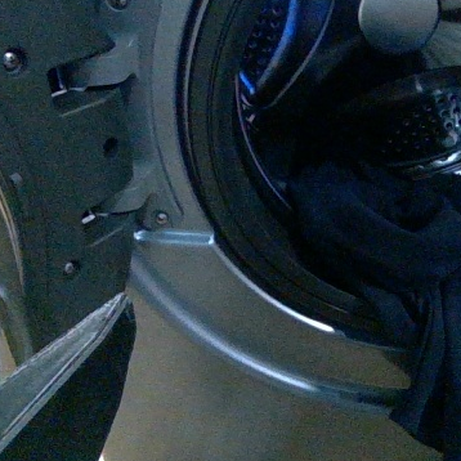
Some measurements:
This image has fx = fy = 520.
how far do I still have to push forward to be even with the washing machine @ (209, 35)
222 millimeters.
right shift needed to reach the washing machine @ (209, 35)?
Nope.
